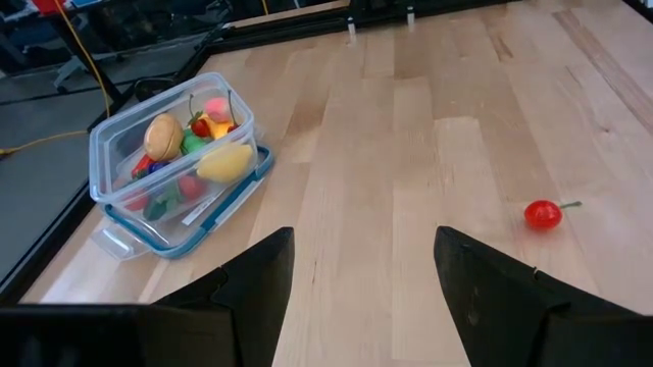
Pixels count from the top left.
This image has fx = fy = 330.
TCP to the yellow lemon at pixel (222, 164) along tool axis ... 228mm
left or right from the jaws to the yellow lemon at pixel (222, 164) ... Left
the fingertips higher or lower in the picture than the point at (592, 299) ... Higher
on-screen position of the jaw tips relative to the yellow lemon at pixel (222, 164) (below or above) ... Below
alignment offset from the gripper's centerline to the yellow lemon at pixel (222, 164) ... Left: 120mm, then down: 38mm
